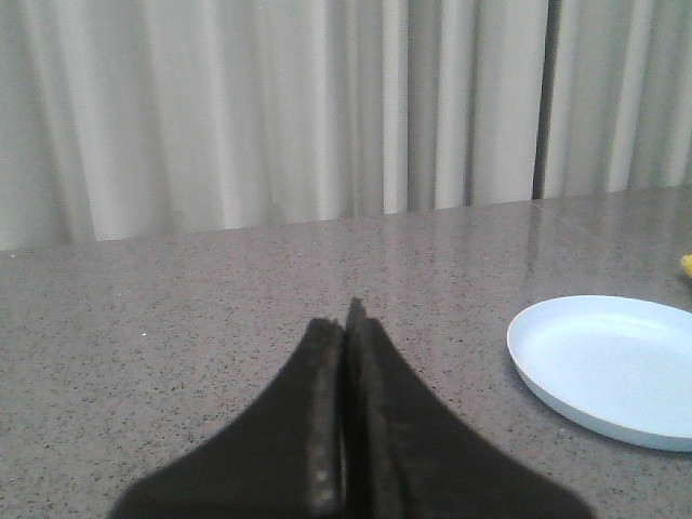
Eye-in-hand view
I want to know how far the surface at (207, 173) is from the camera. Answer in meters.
0.756 meters
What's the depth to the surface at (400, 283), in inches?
22.5 inches
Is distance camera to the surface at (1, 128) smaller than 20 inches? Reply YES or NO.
NO
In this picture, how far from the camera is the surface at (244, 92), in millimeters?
726 millimeters
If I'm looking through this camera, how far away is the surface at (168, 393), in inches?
16.1 inches
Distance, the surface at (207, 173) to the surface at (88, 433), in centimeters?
44.6 centimeters
